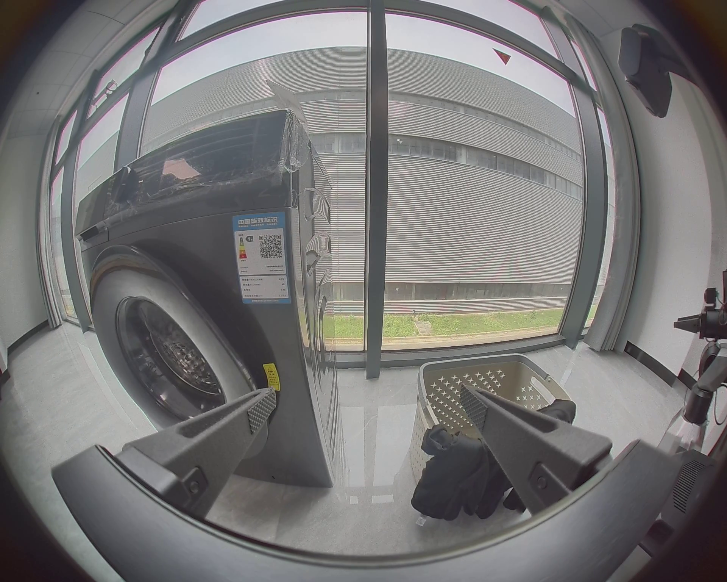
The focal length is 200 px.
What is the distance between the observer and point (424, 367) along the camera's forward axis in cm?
48.0

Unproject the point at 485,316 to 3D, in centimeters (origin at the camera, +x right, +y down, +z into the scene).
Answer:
(71.0, 14.6, 101.7)

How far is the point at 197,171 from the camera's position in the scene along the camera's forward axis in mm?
169

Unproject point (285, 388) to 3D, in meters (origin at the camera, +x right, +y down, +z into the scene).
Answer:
(-0.121, 0.153, 0.276)

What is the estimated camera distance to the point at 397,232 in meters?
0.86

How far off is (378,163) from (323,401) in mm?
741

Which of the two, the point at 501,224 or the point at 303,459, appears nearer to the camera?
the point at 303,459

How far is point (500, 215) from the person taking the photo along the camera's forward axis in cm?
83.8

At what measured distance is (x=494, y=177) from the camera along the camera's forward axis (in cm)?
77.5

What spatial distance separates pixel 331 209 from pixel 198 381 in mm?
771

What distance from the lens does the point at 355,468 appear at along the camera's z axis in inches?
19.39

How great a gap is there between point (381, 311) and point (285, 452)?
1.922ft

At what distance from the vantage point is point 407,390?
83.2cm

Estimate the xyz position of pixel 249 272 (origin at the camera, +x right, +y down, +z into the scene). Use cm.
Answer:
(-13.7, -2.3, 21.8)

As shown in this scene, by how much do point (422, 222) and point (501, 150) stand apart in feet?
1.95

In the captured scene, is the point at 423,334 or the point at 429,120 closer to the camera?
the point at 429,120

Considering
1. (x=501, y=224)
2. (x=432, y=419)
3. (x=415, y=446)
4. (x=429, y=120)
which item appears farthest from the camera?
(x=501, y=224)

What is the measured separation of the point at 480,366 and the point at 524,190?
96.7cm

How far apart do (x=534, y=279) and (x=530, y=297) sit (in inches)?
4.65

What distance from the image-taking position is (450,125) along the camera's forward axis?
0.69 m

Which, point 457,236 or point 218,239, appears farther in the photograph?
point 457,236

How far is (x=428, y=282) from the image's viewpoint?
3.075 feet

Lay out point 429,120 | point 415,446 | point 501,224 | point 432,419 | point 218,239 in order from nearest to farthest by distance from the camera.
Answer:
point 218,239 → point 432,419 → point 415,446 → point 429,120 → point 501,224
